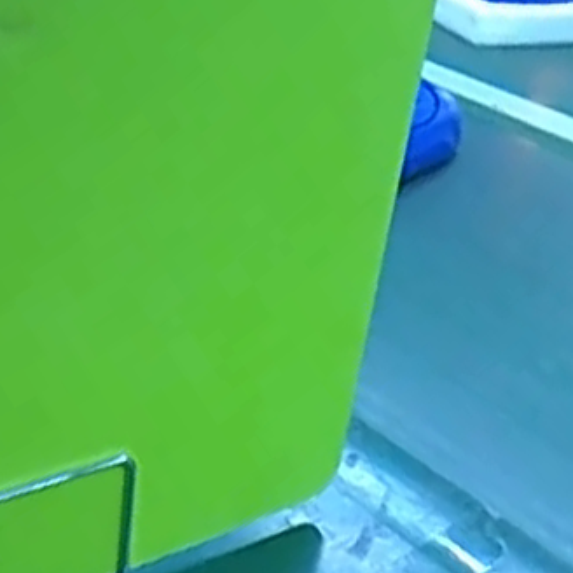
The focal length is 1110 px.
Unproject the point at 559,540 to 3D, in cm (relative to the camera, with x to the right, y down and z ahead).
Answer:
(13.8, 12.9, 58.0)

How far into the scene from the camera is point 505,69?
1250mm

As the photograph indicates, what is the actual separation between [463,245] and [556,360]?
5.83 inches

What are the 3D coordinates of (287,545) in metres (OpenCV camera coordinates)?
(0.000, 0.129, 0.556)

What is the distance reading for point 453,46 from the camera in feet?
3.96

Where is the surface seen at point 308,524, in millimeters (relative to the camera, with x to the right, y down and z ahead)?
(11, 121, 568)

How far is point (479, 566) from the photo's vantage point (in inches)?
21.67

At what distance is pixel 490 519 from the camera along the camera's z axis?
57.7 centimetres

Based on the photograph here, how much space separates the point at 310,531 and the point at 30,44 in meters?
0.32

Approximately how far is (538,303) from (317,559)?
0.34 metres

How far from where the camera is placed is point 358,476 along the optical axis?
59.4cm

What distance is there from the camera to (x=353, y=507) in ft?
1.89

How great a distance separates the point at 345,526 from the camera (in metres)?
0.56

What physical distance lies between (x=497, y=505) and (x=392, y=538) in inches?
2.64

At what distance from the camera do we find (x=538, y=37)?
1.23m

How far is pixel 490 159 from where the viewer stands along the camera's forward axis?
118.9 centimetres
